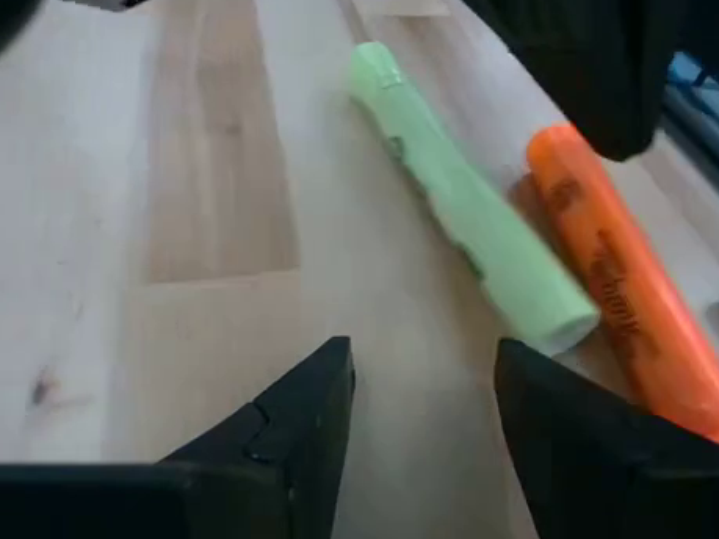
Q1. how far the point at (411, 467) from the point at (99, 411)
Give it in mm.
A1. I'd say 60 millimetres.

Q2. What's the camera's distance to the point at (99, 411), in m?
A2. It's about 0.098 metres away.

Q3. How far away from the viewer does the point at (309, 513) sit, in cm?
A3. Roughly 7.0 centimetres from the viewpoint.

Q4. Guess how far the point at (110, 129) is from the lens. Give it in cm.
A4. It's about 14.9 centimetres away.

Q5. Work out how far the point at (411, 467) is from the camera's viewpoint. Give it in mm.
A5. Approximately 96 millimetres.

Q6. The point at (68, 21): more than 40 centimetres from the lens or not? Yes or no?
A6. no

